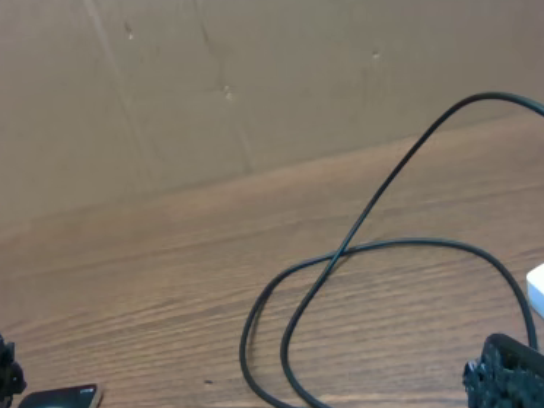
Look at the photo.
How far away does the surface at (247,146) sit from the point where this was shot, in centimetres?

64.2 cm

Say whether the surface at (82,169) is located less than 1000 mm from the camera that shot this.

yes

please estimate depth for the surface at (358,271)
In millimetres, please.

407 mm

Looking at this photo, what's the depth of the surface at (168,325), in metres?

0.418 m

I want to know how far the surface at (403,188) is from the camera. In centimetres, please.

50.2 cm

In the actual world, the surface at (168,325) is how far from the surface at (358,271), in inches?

6.8 in

